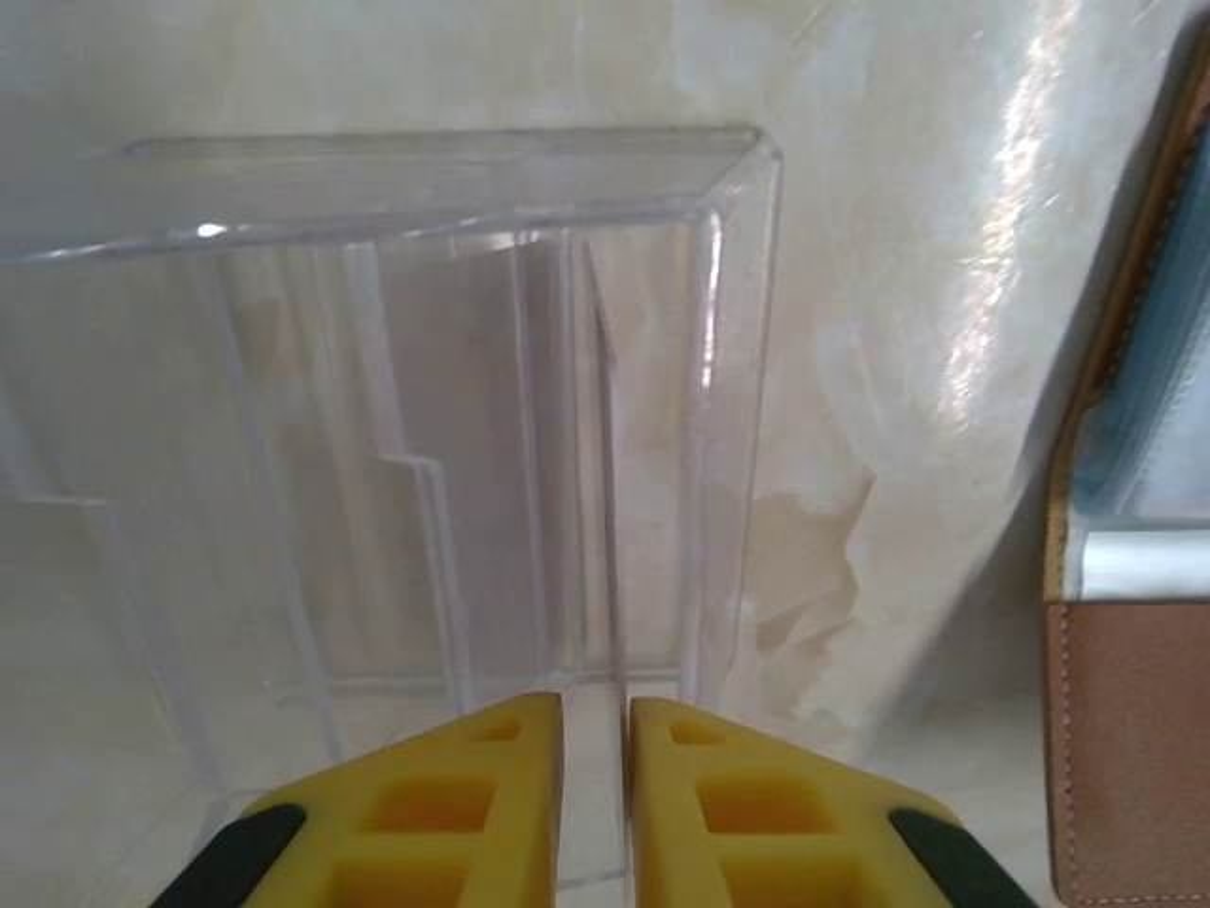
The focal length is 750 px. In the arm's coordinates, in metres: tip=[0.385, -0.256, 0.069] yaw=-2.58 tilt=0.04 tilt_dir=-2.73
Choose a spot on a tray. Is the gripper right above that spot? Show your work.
Tray: pixel (454, 379)
Where the gripper would land: (587, 521)
Gap right in the picture ≈ -0.023 m
Gap up in the picture ≈ 0.030 m
Picture right, in the arm's axes = (cos(yaw), sin(yaw)) = (cos(-2.58), sin(-2.58)) = (-0.846, -0.533)
Picture up, in the arm's axes = (-sin(yaw), cos(yaw)) = (0.533, -0.846)
Move = gap right · picture right + gap up · picture up = -0.023 · (-0.846, -0.533) + 0.030 · (0.533, -0.846) = (0.035, -0.013) m
Goal = tip + move = (0.385, -0.256) + (0.035, -0.013) = (0.420, -0.269) m
Distance to move = √(0.035² + (-0.013)²) = 0.037 m
Lined up (within 0.02 m)? 0.037 ≥ 0.02, so no
